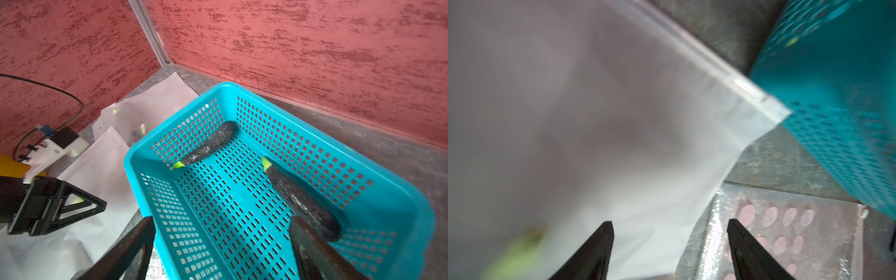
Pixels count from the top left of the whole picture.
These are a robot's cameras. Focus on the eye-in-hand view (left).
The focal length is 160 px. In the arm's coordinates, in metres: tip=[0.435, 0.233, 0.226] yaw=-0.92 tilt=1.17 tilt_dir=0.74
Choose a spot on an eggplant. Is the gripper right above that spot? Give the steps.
Eggplant: at (303, 201)
Where the gripper would land: (248, 258)
Error right in the picture ~ 0.095 m
Error up in the picture ~ 0.065 m
Picture right, in the arm's axes = (cos(yaw), sin(yaw)) = (cos(-0.92), sin(-0.92)) = (0.606, -0.796)
Picture up, in the arm's axes = (-sin(yaw), cos(yaw)) = (0.796, 0.606)
Move = error right * picture right + error up * picture up = 0.095 * (0.606, -0.796) + 0.065 * (0.796, 0.606) = (0.109, -0.036) m
Goal = tip + move = (0.435, 0.233) + (0.109, -0.036) = (0.544, 0.197) m
Distance to move = sqrt(0.109**2 + (-0.036)**2) = 0.115 m
Lined up (within 0.02 m)? 0.115 >= 0.02, so no
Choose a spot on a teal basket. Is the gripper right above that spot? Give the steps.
Teal basket: at (400, 194)
Where the gripper would land: (248, 258)
Error right in the picture ~ 0.183 m
Error up in the picture ~ 0.047 m
Picture right, in the arm's axes = (cos(yaw), sin(yaw)) = (cos(-0.92), sin(-0.92)) = (0.606, -0.796)
Picture up, in the arm's axes = (-sin(yaw), cos(yaw)) = (0.796, 0.606)
Move = error right * picture right + error up * picture up = 0.183 * (0.606, -0.796) + 0.047 * (0.796, 0.606) = (0.148, -0.117) m
Goal = tip + move = (0.435, 0.233) + (0.148, -0.117) = (0.583, 0.116) m
Distance to move = sqrt(0.148**2 + (-0.117)**2) = 0.189 m
Lined up (within 0.02 m)? 0.189 >= 0.02, so no
